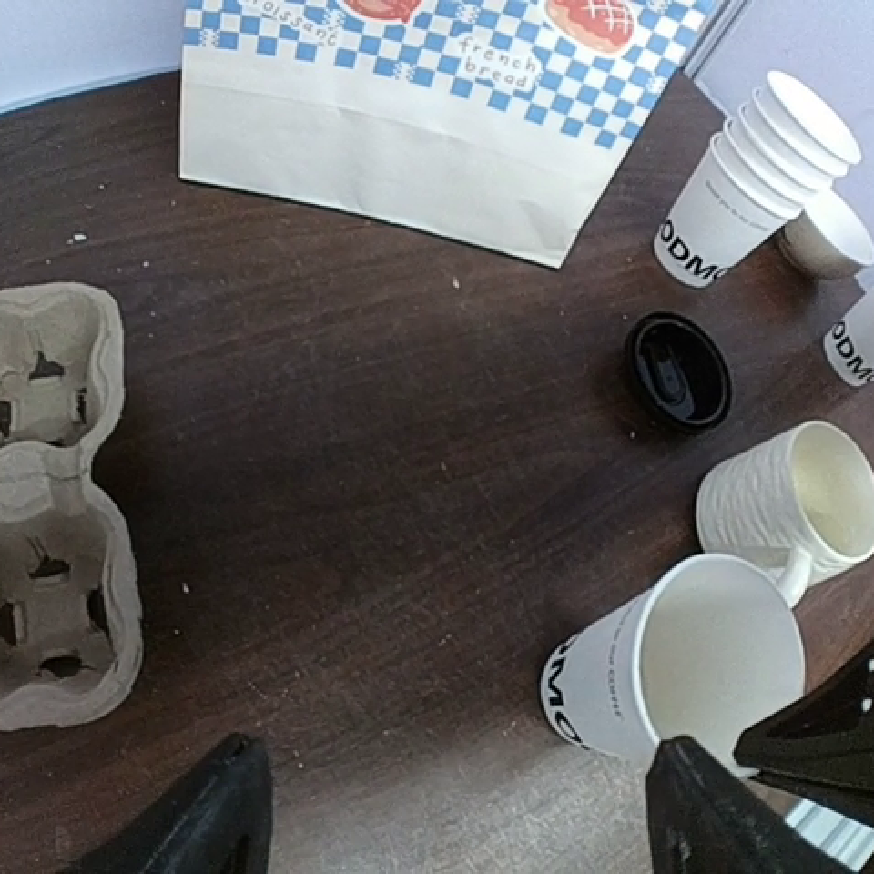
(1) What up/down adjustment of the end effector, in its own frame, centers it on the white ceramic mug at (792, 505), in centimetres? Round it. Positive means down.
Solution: 6
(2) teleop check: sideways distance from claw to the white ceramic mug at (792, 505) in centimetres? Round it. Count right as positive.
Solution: 18
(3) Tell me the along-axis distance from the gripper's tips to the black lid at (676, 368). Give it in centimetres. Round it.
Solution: 34
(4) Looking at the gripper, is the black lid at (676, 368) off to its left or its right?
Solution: right
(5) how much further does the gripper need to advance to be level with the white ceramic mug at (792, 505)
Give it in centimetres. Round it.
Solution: 20
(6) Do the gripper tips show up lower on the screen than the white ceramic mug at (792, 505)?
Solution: yes
